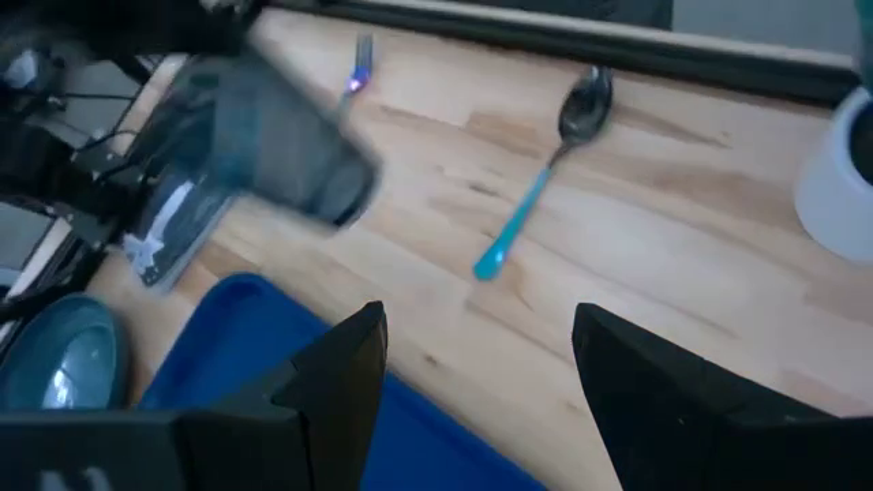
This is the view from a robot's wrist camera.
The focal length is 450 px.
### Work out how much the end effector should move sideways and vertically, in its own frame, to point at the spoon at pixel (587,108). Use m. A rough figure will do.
Right 0.11 m / up 0.04 m

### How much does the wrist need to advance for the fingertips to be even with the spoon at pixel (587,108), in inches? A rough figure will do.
~12 in

